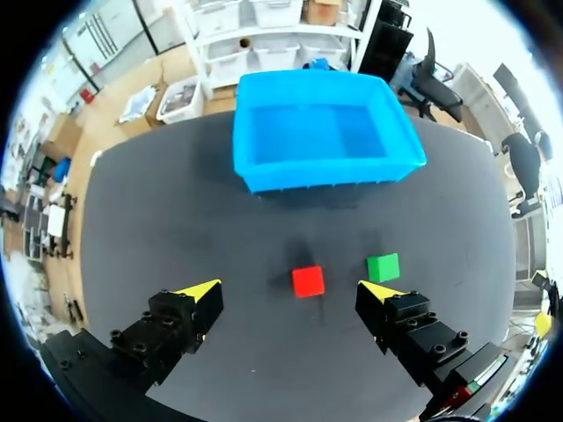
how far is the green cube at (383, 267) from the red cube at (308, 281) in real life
The red cube at (308, 281) and the green cube at (383, 267) are 91 millimeters apart.
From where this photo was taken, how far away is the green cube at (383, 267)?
The photo places the green cube at (383, 267) at a depth of 191 millimeters.
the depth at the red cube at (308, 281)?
The red cube at (308, 281) has a depth from the camera of 186 millimeters.
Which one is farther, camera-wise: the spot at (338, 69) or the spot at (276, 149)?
Comparing the spot at (338, 69) with the spot at (276, 149), the object at greater depth is the spot at (338, 69).
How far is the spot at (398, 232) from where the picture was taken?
Seen from the camera, the spot at (398, 232) lies at a depth of 231 millimeters.
